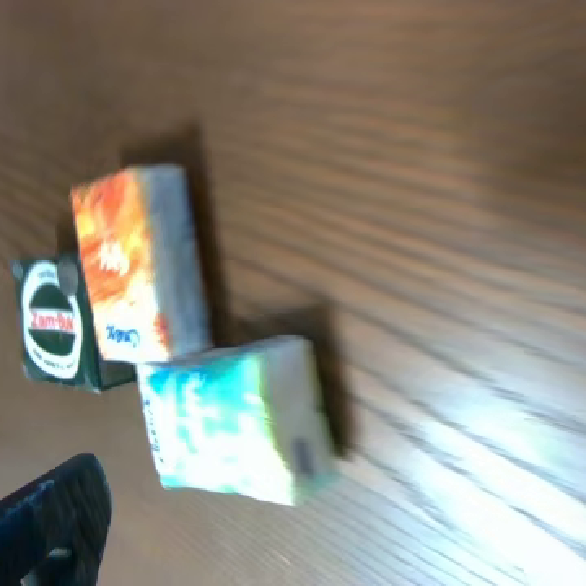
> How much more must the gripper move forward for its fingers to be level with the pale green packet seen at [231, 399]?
0.069m.
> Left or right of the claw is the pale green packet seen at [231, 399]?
Left.
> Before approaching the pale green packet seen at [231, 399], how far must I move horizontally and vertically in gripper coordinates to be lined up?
Left: 0.043m, down: 0.032m.
